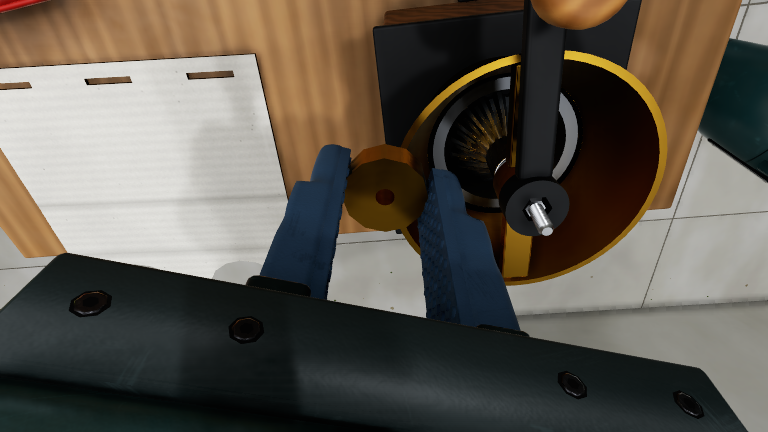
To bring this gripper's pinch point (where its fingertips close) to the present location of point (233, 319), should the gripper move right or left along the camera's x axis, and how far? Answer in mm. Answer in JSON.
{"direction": "left", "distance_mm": 22}

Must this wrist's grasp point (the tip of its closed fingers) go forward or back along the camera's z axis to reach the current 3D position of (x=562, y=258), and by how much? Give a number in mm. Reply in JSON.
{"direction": "forward", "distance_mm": 64}

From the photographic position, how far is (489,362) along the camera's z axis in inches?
2.52

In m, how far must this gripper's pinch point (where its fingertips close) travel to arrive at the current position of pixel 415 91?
0.09

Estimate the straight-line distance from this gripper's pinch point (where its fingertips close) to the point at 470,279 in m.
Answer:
0.06

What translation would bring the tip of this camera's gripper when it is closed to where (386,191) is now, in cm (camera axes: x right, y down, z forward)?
(0.0, 0.4, 0.0)

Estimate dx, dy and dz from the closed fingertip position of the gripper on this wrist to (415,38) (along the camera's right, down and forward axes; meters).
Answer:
(0.015, -0.075, 0.051)

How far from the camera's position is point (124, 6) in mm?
270

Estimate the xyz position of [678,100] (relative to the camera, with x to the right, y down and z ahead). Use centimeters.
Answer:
(21.5, -8.4, 29.9)

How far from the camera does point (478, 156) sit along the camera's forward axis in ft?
0.72

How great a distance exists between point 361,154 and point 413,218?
0.096ft

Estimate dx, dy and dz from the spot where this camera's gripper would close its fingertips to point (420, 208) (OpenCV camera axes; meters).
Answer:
(0.012, 0.010, -0.007)

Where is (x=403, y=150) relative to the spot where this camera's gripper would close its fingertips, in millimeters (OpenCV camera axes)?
(6, -10, -9)

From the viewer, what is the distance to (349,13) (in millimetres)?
270

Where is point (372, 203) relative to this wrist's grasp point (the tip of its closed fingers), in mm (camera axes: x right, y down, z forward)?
(-5, 9, -8)

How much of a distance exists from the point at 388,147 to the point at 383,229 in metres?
0.03

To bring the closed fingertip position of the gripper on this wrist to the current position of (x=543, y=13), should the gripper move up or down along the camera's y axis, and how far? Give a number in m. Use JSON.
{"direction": "up", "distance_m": 0.045}

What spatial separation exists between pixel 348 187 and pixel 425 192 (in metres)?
0.03

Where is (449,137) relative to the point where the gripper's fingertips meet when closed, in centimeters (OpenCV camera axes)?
(3.7, -3.2, 8.1)

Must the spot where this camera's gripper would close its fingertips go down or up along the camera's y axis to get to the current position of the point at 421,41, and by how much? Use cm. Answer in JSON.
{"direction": "up", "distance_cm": 7.4}
